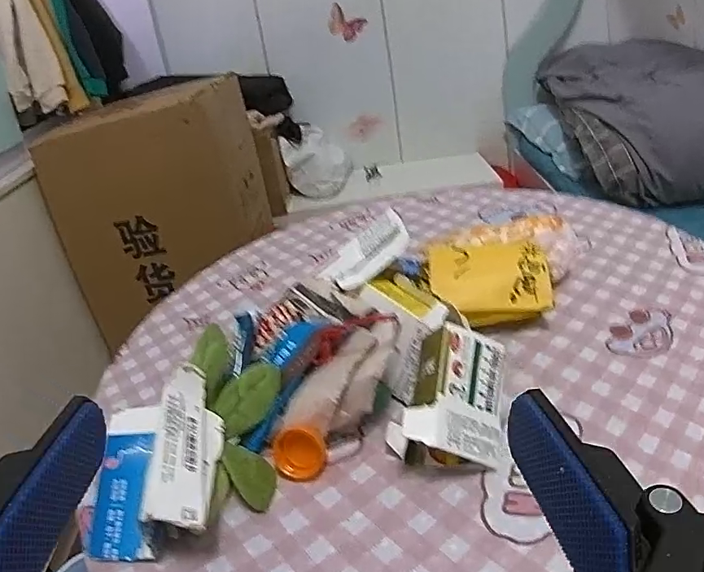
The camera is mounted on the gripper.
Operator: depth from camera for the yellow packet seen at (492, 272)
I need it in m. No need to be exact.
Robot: Looks like 0.36m.
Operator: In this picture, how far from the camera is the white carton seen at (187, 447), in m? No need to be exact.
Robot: Close to 0.25m.
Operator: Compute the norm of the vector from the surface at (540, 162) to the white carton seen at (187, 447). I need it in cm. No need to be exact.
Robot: Approximately 140cm.
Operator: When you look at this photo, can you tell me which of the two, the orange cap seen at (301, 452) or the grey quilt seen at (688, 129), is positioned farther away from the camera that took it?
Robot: The grey quilt lies farther out.
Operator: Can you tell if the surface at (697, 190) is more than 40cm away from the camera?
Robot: yes
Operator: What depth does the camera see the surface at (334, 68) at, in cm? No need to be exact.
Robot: Roughly 151cm.
